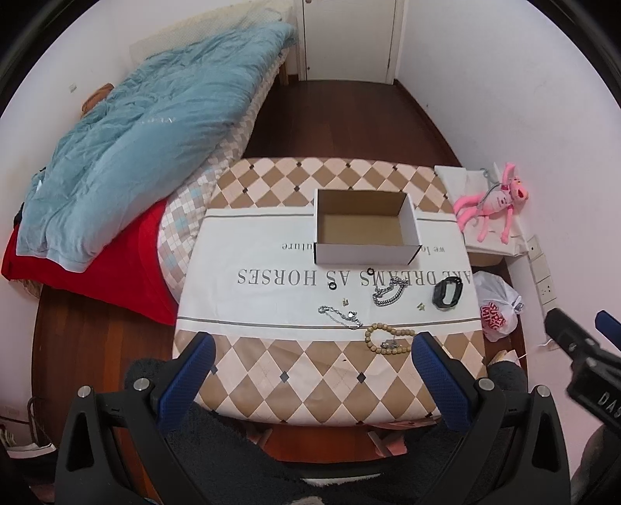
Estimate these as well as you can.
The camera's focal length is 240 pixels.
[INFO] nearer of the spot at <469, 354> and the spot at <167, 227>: spot at <469, 354>
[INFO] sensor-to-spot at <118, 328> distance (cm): 79.7
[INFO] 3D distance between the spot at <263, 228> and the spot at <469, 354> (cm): 46.6
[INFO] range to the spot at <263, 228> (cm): 46.8
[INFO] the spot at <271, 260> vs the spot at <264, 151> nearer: spot at <271, 260>
